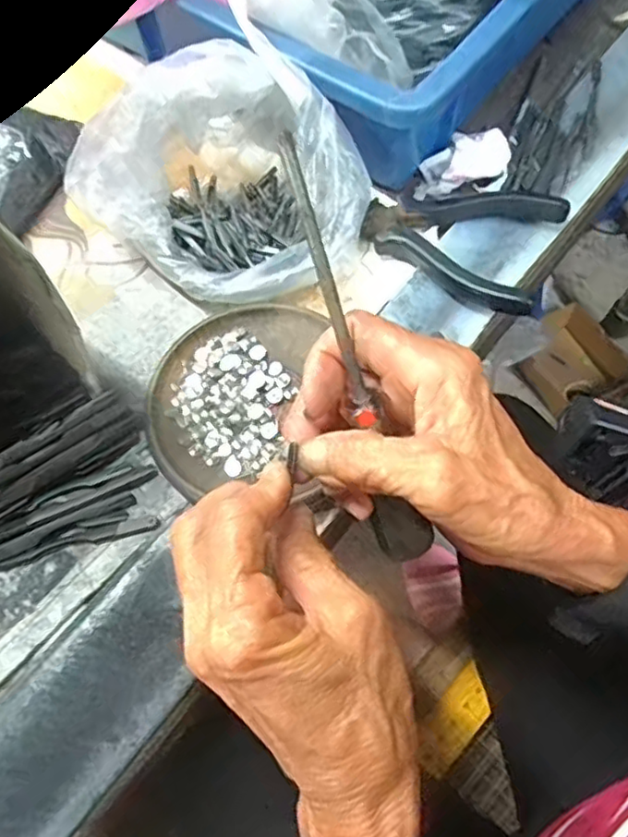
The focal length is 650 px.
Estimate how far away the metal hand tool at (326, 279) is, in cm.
22.5
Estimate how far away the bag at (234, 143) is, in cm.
34.5
